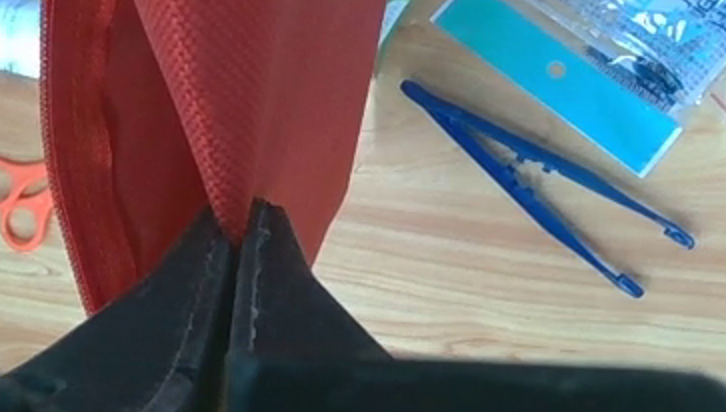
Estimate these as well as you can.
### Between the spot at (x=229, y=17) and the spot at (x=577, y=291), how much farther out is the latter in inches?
It's 8.2 inches farther away.

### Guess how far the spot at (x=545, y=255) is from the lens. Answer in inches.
Close to 12.4 inches.

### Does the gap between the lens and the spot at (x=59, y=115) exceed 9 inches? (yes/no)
No.

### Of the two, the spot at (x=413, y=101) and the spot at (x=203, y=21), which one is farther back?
The spot at (x=413, y=101) is more distant.

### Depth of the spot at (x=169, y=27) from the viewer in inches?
The spot at (x=169, y=27) sits about 4.3 inches away.

